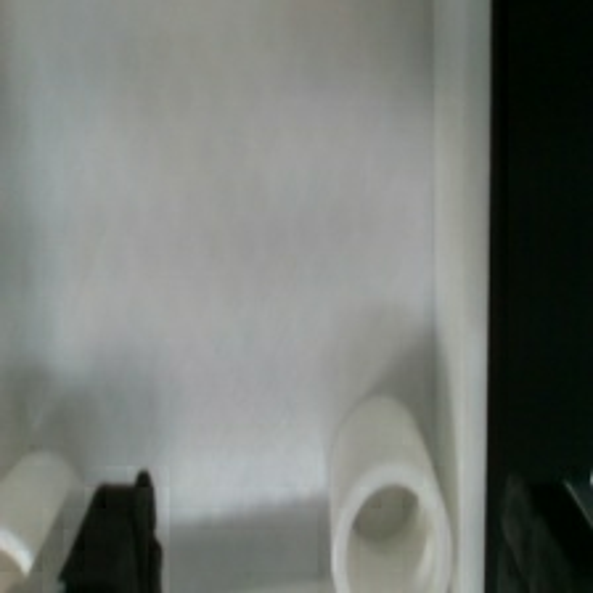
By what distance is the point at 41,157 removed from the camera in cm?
12.9

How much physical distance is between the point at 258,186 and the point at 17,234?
0.077 meters

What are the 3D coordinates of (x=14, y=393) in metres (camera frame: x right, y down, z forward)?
(-0.095, 0.019, 0.140)

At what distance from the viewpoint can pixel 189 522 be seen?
0.478ft

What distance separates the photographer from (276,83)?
4.94 inches

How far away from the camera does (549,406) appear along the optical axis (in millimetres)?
138

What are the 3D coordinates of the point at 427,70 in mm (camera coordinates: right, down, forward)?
(38, -37, 124)

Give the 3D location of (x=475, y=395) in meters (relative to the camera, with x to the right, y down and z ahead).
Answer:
(0.050, 0.017, 0.119)

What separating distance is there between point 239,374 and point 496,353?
0.276ft

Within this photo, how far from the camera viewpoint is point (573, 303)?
13.4cm

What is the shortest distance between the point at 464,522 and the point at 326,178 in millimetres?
70

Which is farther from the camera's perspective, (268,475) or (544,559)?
(268,475)

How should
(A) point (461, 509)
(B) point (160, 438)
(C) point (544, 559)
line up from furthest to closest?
(B) point (160, 438) > (A) point (461, 509) > (C) point (544, 559)

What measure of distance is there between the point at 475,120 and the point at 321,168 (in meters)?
0.044

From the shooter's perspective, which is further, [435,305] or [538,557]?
[435,305]

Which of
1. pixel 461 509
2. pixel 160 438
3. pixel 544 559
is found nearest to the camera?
pixel 544 559

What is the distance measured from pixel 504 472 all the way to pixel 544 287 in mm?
37

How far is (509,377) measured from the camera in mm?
138

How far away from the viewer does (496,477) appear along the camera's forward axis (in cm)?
14.2

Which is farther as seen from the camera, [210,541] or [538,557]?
[210,541]

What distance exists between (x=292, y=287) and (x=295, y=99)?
0.033 m

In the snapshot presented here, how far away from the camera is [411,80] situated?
12.5 centimetres

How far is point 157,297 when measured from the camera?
0.135m
